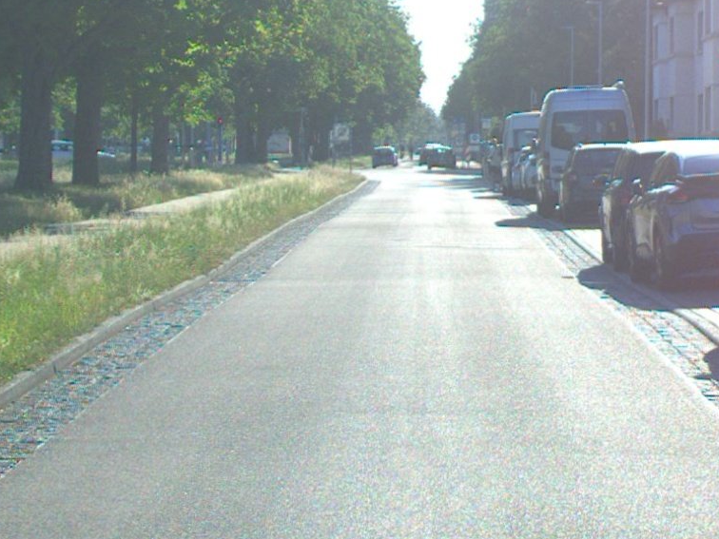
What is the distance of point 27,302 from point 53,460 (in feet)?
29.4

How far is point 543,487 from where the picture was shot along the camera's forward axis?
1539cm

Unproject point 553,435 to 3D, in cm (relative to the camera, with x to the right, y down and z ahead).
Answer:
(106, 91, 1786)

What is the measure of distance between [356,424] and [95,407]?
8.04ft

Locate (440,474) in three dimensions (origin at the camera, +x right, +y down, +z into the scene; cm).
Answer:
(40, 100, 1591)

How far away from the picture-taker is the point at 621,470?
16.3 meters

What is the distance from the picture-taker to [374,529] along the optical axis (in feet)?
44.8

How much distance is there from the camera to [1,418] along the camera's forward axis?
18.9 metres

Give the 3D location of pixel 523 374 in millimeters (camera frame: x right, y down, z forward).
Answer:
(1115, 711, 22169)

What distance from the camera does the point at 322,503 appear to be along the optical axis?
14587 mm

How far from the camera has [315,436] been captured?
17.8 m

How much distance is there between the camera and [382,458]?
16.7m

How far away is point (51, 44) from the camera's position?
70690mm

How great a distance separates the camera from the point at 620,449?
17392mm
